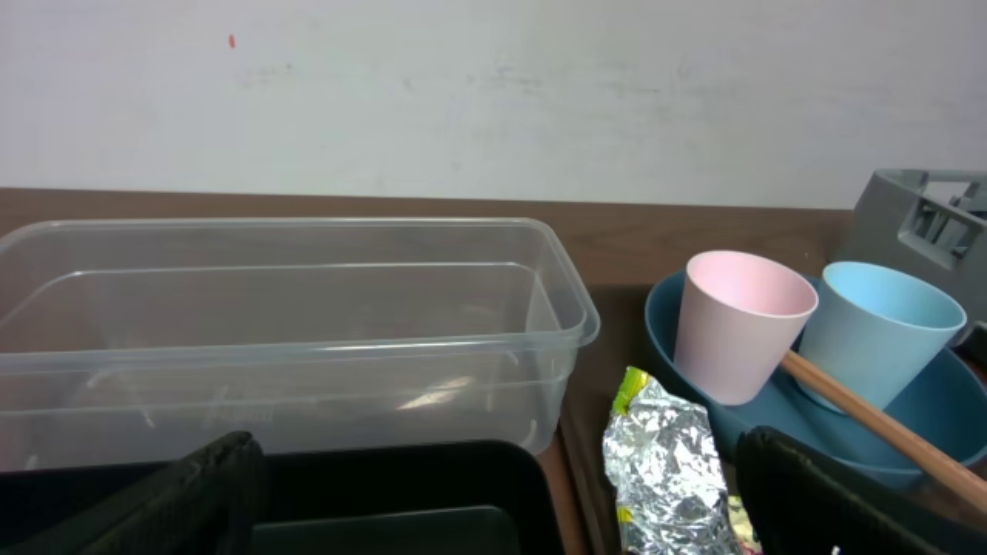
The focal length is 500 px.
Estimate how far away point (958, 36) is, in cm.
56.8
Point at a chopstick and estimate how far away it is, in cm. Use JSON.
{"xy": [933, 461], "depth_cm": 23.7}
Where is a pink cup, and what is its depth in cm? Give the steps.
Position in the image: (742, 316)
Opposite edges: (685, 290), (783, 354)
Size in the image = sqrt((783 - 685)^2 + (354 - 290)^2) = 117 px
Real size: about 6.7 cm
Depth = focal length * real size / size in the image = 500 * 6.7 / 117 = 28.6 cm
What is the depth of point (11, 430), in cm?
22.0
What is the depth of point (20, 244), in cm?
28.2
